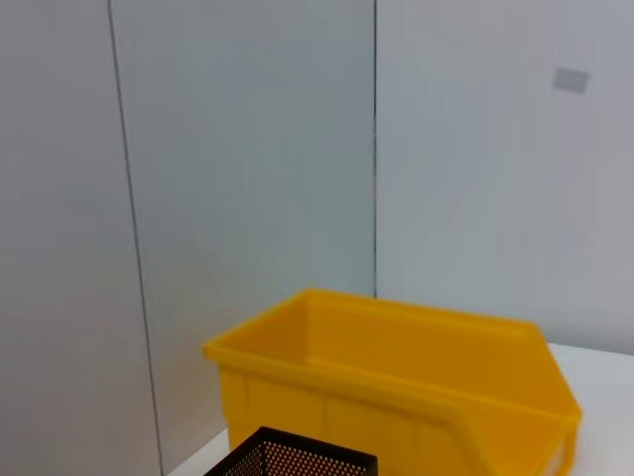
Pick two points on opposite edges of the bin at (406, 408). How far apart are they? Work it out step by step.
Physical size ≈ 24.0 cm
Edges: (222, 402), (574, 458)
Size in the image = √((574 - 222)² + (458 - 402)²) = 356 px
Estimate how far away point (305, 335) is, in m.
0.595
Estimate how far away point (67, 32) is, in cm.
44.3
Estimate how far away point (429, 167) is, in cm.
79.6
